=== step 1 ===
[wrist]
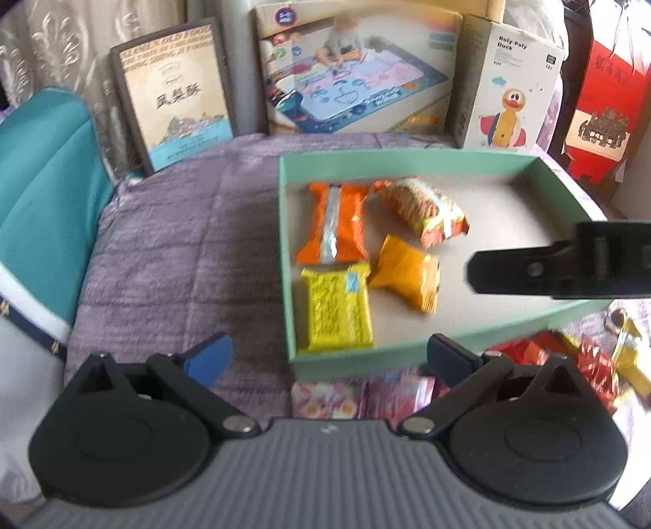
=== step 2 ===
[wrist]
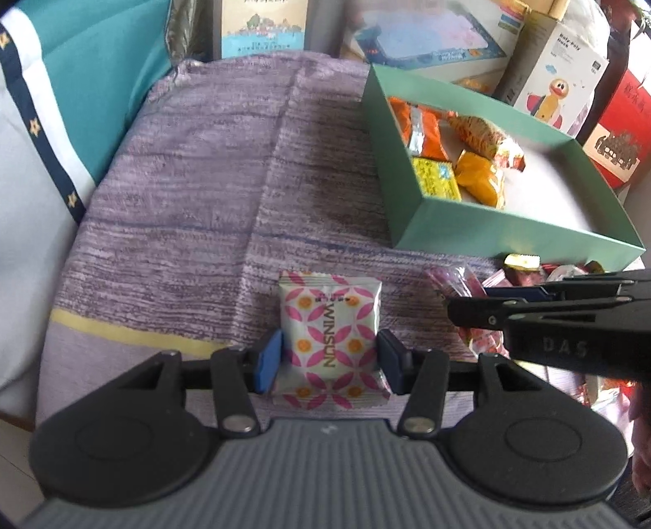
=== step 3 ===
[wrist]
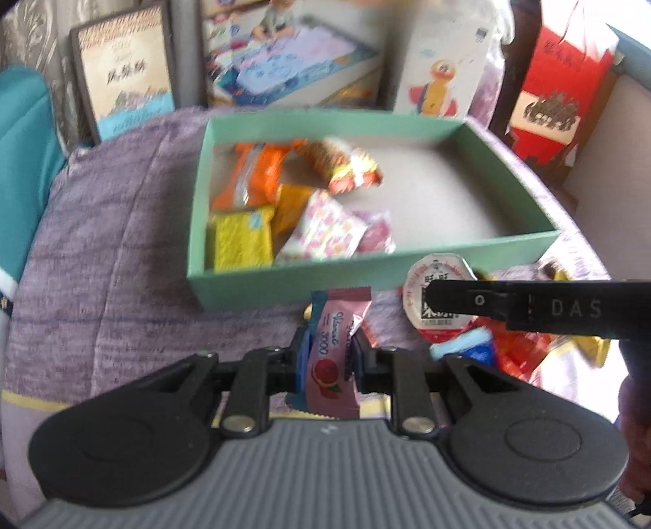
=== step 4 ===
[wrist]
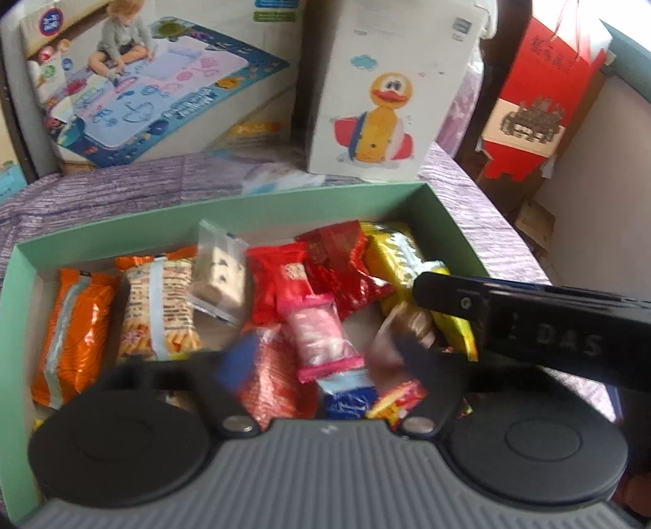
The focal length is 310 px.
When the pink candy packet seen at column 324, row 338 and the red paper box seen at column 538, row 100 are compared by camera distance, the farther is the red paper box.
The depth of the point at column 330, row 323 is 20 cm.
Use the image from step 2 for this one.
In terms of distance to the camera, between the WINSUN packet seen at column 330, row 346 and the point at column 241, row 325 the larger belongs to the point at column 241, row 325.
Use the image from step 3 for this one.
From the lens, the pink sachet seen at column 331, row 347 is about 13 cm away.
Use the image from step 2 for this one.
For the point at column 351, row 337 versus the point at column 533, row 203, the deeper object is the point at column 533, row 203.
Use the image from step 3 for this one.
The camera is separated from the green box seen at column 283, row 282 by 23 cm.
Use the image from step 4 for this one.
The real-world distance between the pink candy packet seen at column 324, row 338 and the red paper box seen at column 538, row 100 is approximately 85 cm.
